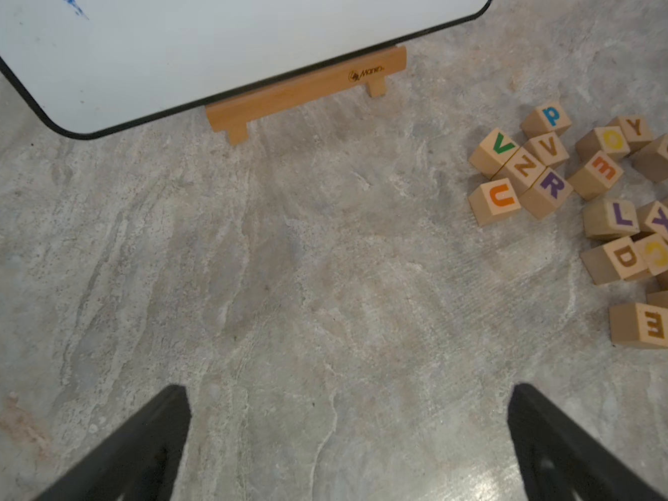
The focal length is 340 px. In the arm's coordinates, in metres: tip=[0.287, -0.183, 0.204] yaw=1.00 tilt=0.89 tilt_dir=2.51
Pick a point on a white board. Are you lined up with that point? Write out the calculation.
White board: pixel (179, 13)
Going straight down, the gripper lands at: (334, 375)
Error right in the picture ~ -0.120 m
Error up in the picture ~ 0.229 m
Picture right, in the arm's axes = (cos(yaw), sin(yaw)) = (cos(1.00), sin(1.00)) = (0.540, 0.841)
Picture up, in the arm's axes = (-sin(yaw), cos(yaw)) = (-0.841, 0.540)
Move = error right * picture right + error up * picture up = -0.120 * (0.540, 0.841) + 0.229 * (-0.841, 0.540) = (-0.257, 0.023) m
New position = tip + move = (0.287, -0.183) + (-0.257, 0.023) = (0.030, -0.160) m
Distance to move = sqrt((-0.257)**2 + 0.023**2) = 0.258 m
Lined up (within 0.02 m)? 0.258 >= 0.02, so no
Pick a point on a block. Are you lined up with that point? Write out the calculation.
Block: pixel (640, 324)
Going straight down, the gripper lands at: (334, 375)
Error right in the picture ~ 0.250 m
Error up in the picture ~ 0.035 m
Picture right, in the arm's axes = (cos(yaw), sin(yaw)) = (cos(1.00), sin(1.00)) = (0.540, 0.841)
Picture up, in the arm's axes = (-sin(yaw), cos(yaw)) = (-0.841, 0.540)
Move = error right * picture right + error up * picture up = 0.250 * (0.540, 0.841) + 0.035 * (-0.841, 0.540) = (0.106, 0.229) m
New position = tip + move = (0.287, -0.183) + (0.106, 0.229) = (0.393, 0.046) m
Distance to move = sqrt(0.106**2 + 0.229**2) = 0.252 m
Lined up (within 0.02 m)? 0.252 >= 0.02, so no
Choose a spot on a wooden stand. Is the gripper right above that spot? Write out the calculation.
Wooden stand: pixel (366, 69)
Going straight down, the gripper lands at: (334, 375)
Error right in the picture ~ 0.025 m
Error up in the picture ~ 0.243 m
Picture right, in the arm's axes = (cos(yaw), sin(yaw)) = (cos(1.00), sin(1.00)) = (0.540, 0.841)
Picture up, in the arm's axes = (-sin(yaw), cos(yaw)) = (-0.841, 0.540)
Move = error right * picture right + error up * picture up = 0.025 * (0.540, 0.841) + 0.243 * (-0.841, 0.540) = (-0.191, 0.152) m
New position = tip + move = (0.287, -0.183) + (-0.191, 0.152) = (0.096, -0.031) m
Distance to move = sqrt((-0.191)**2 + 0.152**2) = 0.244 m
Lined up (within 0.02 m)? 0.244 >= 0.02, so no
